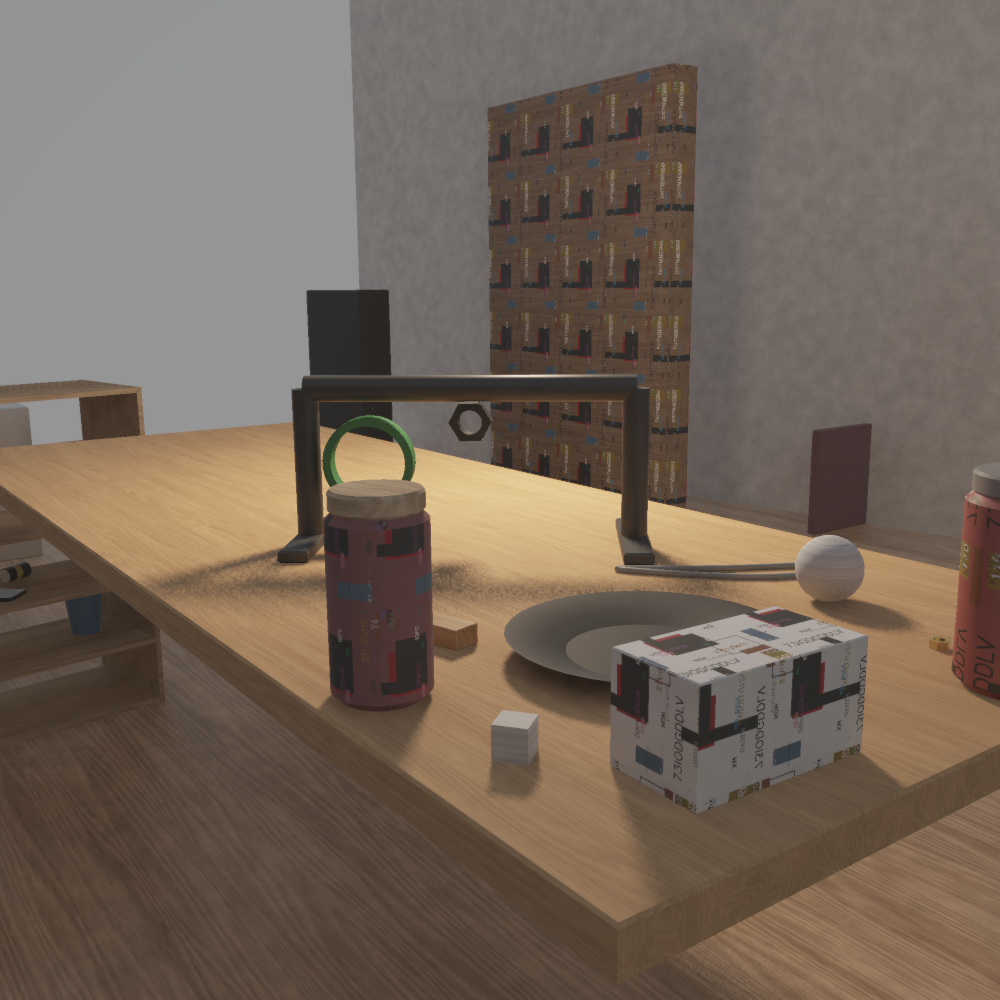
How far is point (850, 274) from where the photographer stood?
399.1 centimetres

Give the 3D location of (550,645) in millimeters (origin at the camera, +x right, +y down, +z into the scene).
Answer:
(37, 106, 773)

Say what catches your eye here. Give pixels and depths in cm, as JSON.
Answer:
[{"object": "jar", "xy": [379, 594], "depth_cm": 65.5}, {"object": "nut", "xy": [465, 434], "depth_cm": 108.6}]

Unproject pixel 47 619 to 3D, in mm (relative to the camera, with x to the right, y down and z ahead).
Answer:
(-1284, 339, 3001)

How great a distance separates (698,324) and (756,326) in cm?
28.1

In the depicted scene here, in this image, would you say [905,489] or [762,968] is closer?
[762,968]

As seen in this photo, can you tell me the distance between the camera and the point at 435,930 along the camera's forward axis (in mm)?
1539

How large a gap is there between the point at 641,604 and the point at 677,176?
7.001 feet

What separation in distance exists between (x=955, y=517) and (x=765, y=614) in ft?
11.623

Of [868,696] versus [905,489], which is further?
[905,489]

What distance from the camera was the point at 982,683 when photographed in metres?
0.687

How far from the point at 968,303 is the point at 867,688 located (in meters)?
3.404

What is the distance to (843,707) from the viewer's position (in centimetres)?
59.6

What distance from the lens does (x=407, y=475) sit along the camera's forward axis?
1.074 meters

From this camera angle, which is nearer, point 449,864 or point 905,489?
point 449,864

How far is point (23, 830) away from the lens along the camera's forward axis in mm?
1833

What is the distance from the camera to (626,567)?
3.255 feet

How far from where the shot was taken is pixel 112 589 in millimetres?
1047
